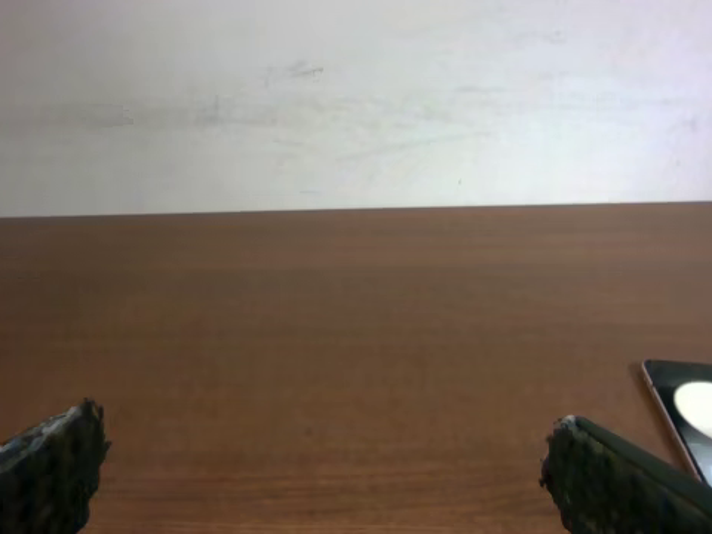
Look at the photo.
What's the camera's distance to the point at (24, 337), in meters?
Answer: 0.400 meters
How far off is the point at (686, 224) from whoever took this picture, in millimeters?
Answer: 559 millimeters
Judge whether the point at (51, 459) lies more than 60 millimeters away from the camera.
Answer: yes
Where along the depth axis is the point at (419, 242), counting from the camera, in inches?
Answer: 21.0 inches
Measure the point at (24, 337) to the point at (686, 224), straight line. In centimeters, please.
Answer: 68.8 centimeters
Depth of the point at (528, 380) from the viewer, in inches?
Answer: 13.6 inches
